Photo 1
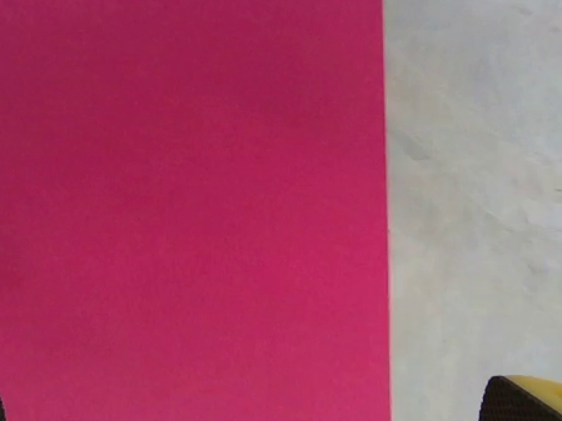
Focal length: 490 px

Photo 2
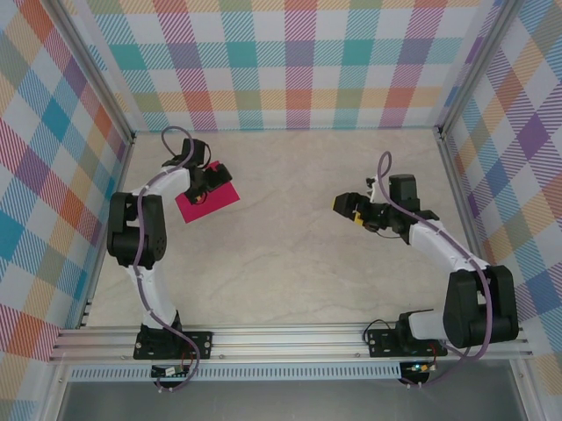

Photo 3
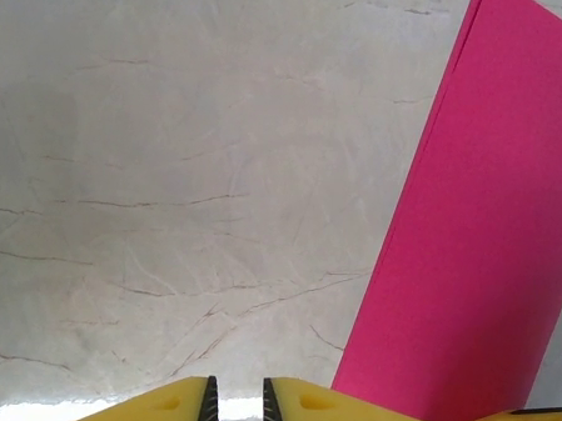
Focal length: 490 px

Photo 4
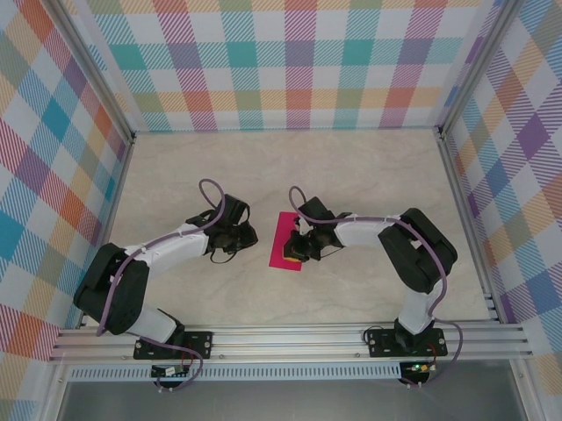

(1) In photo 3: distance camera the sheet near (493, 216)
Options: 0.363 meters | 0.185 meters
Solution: 0.185 meters
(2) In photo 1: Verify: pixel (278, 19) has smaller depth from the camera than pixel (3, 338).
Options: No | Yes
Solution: No
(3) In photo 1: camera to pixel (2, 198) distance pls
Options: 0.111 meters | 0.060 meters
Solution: 0.111 meters
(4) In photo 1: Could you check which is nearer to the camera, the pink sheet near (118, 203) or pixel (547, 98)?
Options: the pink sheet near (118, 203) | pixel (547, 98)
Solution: the pink sheet near (118, 203)
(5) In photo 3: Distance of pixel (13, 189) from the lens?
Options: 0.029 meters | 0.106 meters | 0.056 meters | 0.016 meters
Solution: 0.106 meters
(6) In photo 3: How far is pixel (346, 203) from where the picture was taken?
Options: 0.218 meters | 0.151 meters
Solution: 0.151 meters
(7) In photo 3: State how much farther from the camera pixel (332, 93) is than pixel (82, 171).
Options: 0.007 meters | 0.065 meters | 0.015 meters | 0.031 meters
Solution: 0.031 meters
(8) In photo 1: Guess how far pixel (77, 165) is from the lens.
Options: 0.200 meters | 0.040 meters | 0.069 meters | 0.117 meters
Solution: 0.117 meters
